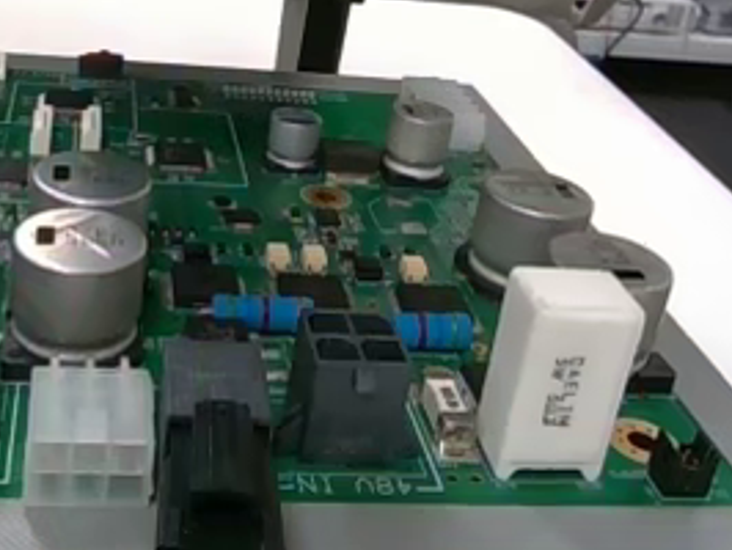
Going by the photo, to move the white block at (554, 364) to where the black socket is, would you go right or left?
left
So the gripper opens to 40 mm. Is the white block at (554, 364) narrow enough for it?
yep
